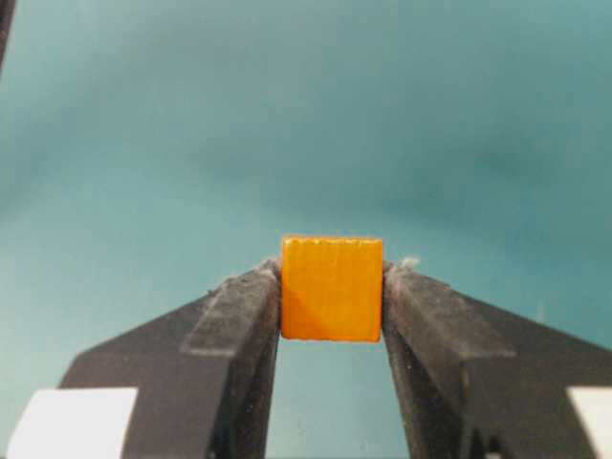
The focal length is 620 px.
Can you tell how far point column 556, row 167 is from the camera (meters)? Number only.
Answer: 0.205
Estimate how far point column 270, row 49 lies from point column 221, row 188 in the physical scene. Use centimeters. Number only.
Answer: 4.9
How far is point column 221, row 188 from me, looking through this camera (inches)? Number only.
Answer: 8.3
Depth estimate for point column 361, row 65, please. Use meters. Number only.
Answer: 0.204
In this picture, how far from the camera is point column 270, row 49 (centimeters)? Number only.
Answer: 20.5
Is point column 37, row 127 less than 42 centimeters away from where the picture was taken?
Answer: yes
